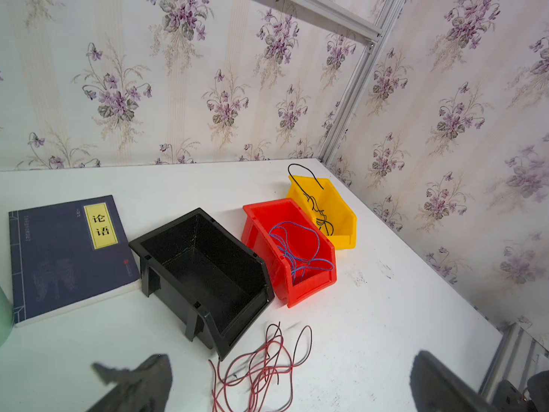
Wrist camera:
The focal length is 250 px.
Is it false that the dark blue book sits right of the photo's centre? yes
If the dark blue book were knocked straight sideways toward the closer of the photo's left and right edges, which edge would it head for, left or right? left
